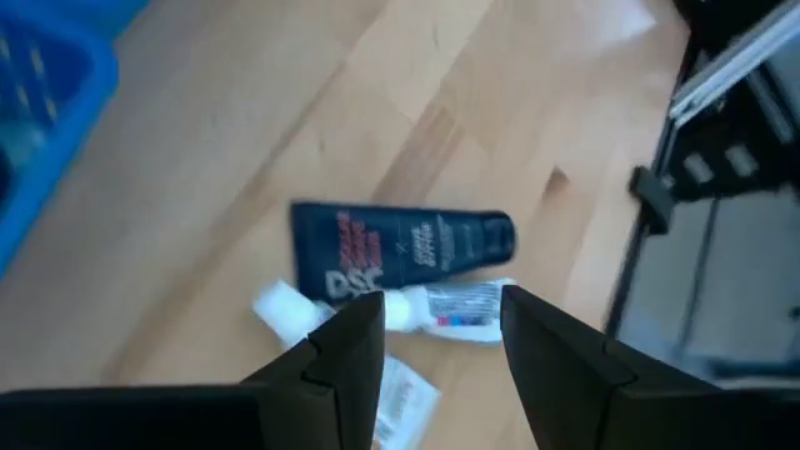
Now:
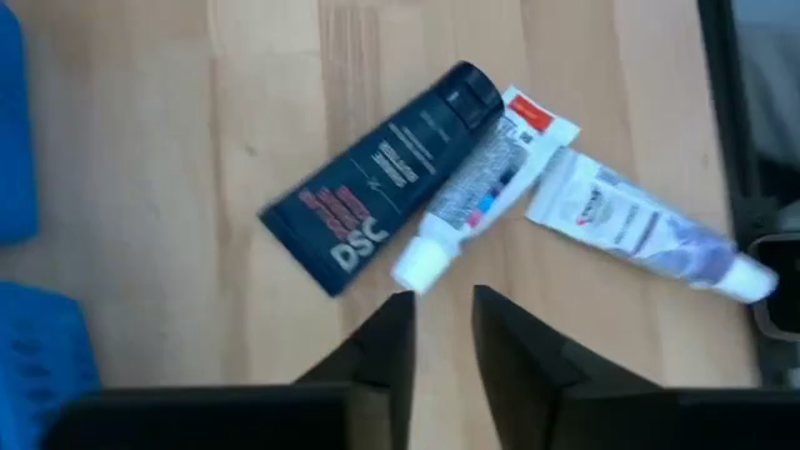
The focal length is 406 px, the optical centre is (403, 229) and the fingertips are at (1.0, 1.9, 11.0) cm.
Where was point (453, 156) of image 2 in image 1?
[462, 266]
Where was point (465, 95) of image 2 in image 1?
[497, 234]
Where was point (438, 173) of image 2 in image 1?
[446, 270]
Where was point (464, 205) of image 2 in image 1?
[443, 307]
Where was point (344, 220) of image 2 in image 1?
[357, 255]
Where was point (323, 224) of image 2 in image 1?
[337, 246]
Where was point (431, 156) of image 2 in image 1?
[452, 258]
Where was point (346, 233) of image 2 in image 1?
[351, 266]
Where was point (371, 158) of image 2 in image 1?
[411, 227]
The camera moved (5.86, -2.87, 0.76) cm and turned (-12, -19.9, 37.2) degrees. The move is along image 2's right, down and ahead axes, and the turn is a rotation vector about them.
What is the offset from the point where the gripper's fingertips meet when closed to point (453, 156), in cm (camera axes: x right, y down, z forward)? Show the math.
Same point in image 1: (462, 266)
Lens distortion: small
With the camera's turn undone = (462, 266) rotated by (12, 19.9, -37.2) degrees = (595, 87)
Shift in x = 595 - 453 = 142 px
Pixels from centre = 595 - 403 = 192 px
Depth = (focal length * move right - pixels from centre * move ahead) / shift = (406 * 5.86 - 192 * 0.76) / 142 = (2379.16 - 145.92) / 142 = 2233.24 / 142 = 15.7 cm
Right of the camera = (x - centre x) * depth / focal length = (453 - 403) * 15.7 / 406 = 1.9 cm
Down from the camera = (y - centre y) * depth / focal length = (156 - 229) * 15.7 / 406 = -2.8 cm
From the fingertips = (right, down, depth) - fingertips = (1.9, -2.8, 15.7) - (1.0, 1.9, 11.0) = (0.9, -4.7, 4.7) cm
Between the fingers? no
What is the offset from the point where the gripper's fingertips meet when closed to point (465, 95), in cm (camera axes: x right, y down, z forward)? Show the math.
Same point in image 1: (497, 234)
Lens distortion: small
With the camera's turn undone = (497, 234) rotated by (12, 19.9, -37.2) degrees = (612, 27)
Shift in x = 612 - 465 = 147 px
Pixels from centre = 612 - 403 = 209 px
Depth = (focal length * move right - pixels from centre * move ahead) / shift = (406 * 5.86 - 209 * 0.76) / 147 = (2379.16 - 158.84) / 147 = 2220.32 / 147 = 15.1 cm
Right of the camera = (x - centre x) * depth / focal length = (465 - 403) * 15.1 / 406 = 2.3 cm
Down from the camera = (y - centre y) * depth / focal length = (95 - 229) * 15.1 / 406 = -5.0 cm
From the fingertips = (right, down, depth) - fingertips = (2.3, -5.0, 15.1) - (1.0, 1.9, 11.0) = (1.3, -6.9, 4.1) cm
Between the fingers? no
